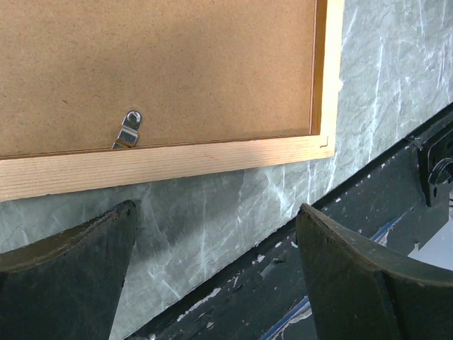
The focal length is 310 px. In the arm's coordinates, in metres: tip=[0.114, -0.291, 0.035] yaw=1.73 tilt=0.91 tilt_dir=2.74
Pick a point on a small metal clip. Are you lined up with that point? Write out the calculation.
Small metal clip: pixel (132, 123)
Going straight down, the gripper lands at: (191, 197)
Offset right in the picture: about -0.035 m
Offset up in the picture: about 0.040 m
Picture right, in the arm's axes = (cos(yaw), sin(yaw)) = (cos(1.73), sin(1.73)) = (-0.159, 0.987)
Picture up, in the arm's axes = (-sin(yaw), cos(yaw)) = (-0.987, -0.159)
Move = offset right * picture right + offset up * picture up = -0.035 * (-0.159, 0.987) + 0.040 * (-0.987, -0.159) = (-0.034, -0.041) m
Target = tip + move = (0.114, -0.291) + (-0.034, -0.041) = (0.080, -0.332) m
Distance to move = sqrt((-0.034)^2 + (-0.041)^2) = 0.053 m
Lined up (within 0.02 m)? 0.053 >= 0.02, so no
